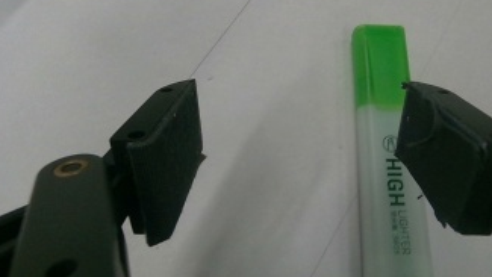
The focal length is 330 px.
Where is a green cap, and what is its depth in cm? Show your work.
Pixel: (379, 53)
Edges: (353, 66), (407, 66)
Apparent size = 407 - 353 = 54 px
Physical size: about 2.3 cm
Distance from the camera = focal length * physical size / apparent size = 330 * 2.3 / 54 = 14.1 cm
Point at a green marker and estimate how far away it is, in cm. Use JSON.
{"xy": [395, 248], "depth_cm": 12.3}
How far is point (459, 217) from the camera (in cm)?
8.2
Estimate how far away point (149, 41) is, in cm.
15.9
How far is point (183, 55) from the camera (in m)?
0.157
